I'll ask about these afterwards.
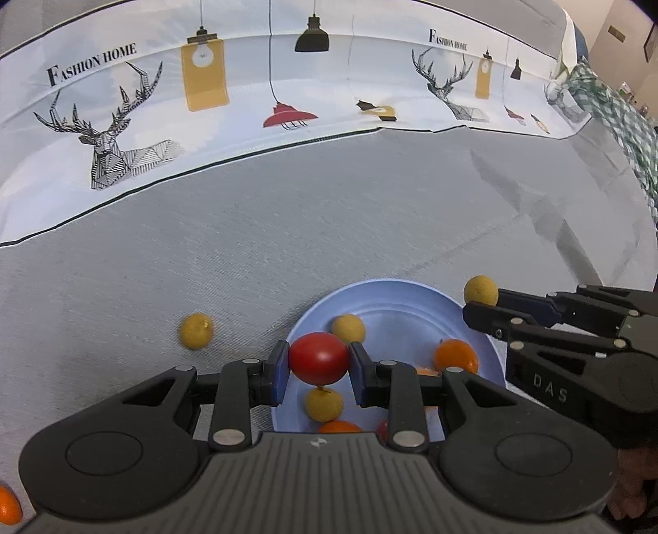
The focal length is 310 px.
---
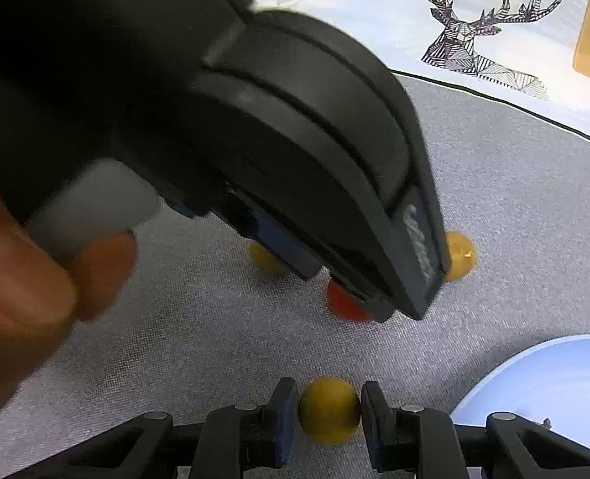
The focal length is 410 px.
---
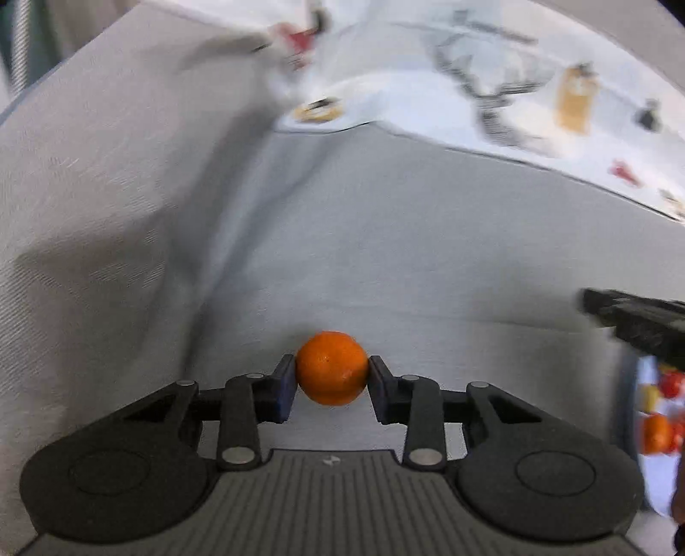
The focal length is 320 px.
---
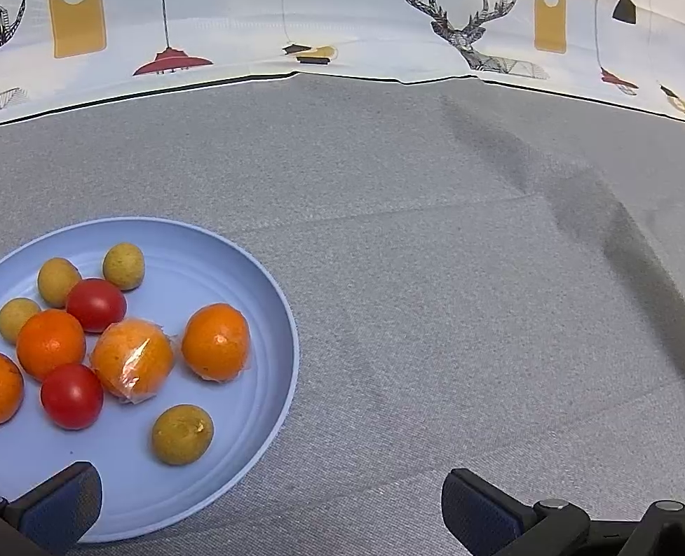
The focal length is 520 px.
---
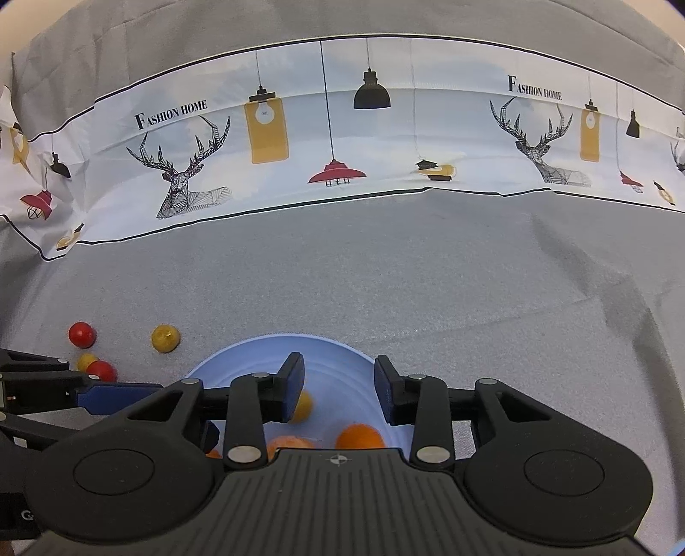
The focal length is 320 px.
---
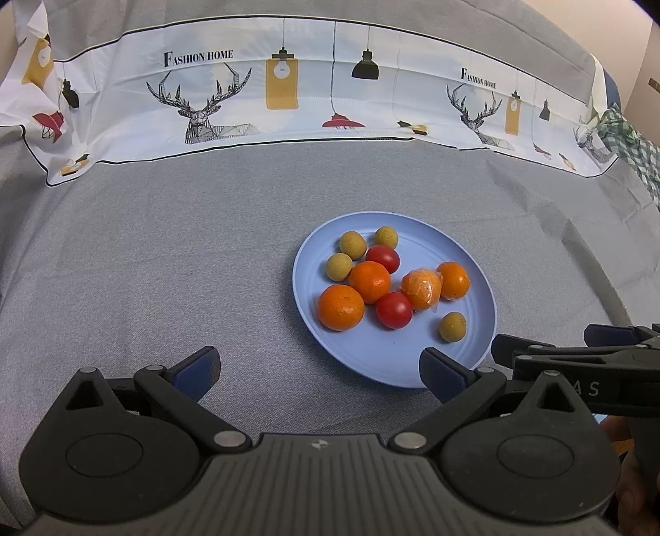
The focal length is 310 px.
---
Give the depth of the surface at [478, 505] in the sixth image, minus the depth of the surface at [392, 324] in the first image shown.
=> -8.7 inches
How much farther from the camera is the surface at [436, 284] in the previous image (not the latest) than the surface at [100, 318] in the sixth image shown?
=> 3.3 inches
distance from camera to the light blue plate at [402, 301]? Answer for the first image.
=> About 10.4 inches
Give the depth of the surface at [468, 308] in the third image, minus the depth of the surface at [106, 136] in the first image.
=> -3.2 inches
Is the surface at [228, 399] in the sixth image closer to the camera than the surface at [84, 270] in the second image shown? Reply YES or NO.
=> NO
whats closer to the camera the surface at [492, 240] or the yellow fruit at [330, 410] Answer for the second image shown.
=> The yellow fruit at [330, 410]
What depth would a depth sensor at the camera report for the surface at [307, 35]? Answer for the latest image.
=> About 17.5 inches
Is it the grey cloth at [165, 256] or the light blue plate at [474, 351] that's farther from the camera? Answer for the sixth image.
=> The grey cloth
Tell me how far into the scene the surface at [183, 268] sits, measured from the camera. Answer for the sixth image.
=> About 11.2 inches
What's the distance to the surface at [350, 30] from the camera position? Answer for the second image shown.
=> About 15.5 inches
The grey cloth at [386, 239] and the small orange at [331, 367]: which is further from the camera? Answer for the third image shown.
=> The grey cloth
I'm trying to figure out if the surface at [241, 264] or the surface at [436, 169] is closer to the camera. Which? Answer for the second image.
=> The surface at [241, 264]
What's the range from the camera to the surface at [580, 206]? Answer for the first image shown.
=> About 18.4 inches
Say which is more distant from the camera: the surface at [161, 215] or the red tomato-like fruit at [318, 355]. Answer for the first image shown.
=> The surface at [161, 215]
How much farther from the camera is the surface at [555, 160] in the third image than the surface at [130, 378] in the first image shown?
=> 4.7 inches
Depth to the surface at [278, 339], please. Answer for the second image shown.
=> About 7.9 inches
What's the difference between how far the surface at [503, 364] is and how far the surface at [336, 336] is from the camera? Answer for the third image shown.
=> About 2.2 inches
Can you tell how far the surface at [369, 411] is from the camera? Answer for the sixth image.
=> About 8.7 inches
